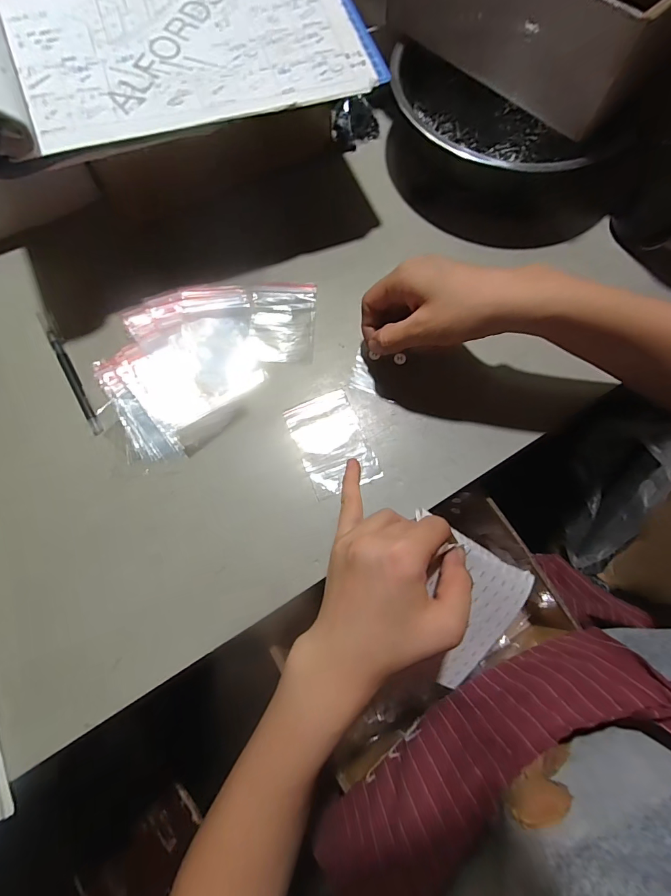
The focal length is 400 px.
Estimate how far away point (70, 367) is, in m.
0.361
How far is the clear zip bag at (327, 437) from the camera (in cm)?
35.5
